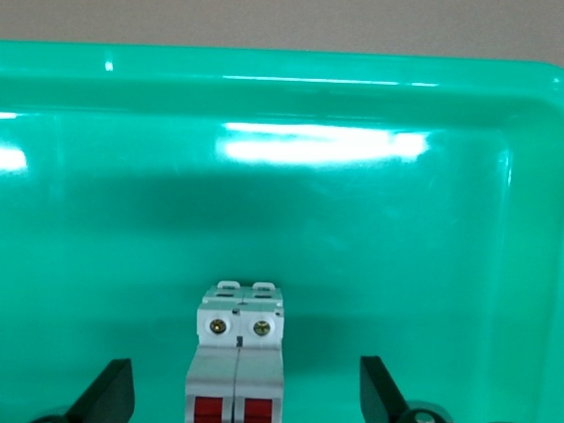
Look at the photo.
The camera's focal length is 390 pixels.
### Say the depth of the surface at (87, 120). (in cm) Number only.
18.6

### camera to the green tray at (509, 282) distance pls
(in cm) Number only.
19.4

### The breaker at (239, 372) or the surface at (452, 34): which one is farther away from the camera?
surface at (452, 34)

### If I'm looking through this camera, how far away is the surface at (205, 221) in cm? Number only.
19.4

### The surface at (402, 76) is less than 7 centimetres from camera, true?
no

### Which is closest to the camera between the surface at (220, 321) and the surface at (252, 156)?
surface at (220, 321)

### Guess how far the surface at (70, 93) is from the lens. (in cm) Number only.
17.1

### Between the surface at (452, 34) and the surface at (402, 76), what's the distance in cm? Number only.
5.3

